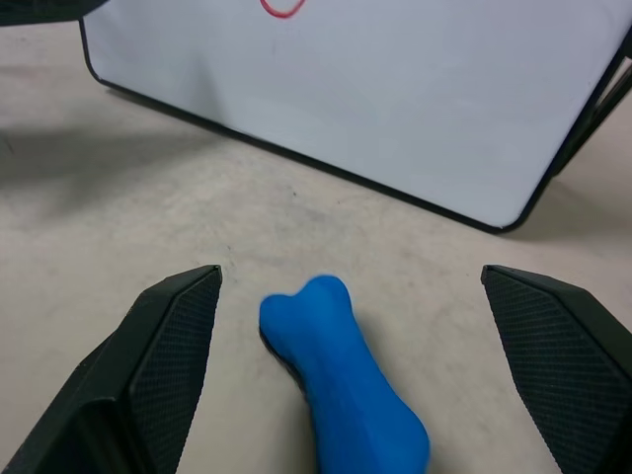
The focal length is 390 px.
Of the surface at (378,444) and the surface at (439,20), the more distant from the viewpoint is the surface at (439,20).
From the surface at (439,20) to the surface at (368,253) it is 11cm.
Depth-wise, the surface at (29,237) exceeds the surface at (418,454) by 7cm.
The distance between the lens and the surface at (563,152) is 17cm.
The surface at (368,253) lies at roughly 19cm from the camera.
